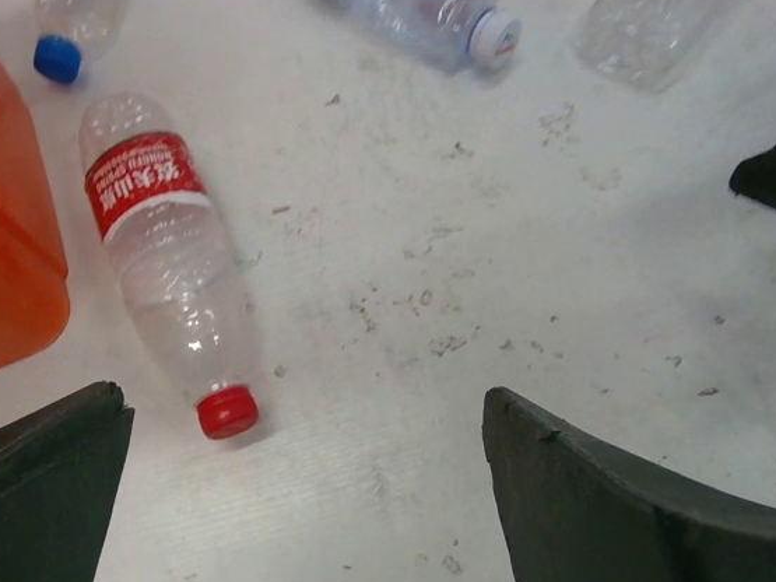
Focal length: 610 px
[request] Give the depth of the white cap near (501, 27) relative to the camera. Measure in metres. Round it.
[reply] ~0.38 metres
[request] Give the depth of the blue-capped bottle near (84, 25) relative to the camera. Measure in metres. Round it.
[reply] ~0.45 metres
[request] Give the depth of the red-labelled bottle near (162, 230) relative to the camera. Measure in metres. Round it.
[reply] ~0.35 metres
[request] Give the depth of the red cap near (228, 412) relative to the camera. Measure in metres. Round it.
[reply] ~0.32 metres
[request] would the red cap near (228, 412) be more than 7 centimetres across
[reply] no
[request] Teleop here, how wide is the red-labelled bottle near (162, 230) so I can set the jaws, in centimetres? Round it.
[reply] ~7 centimetres
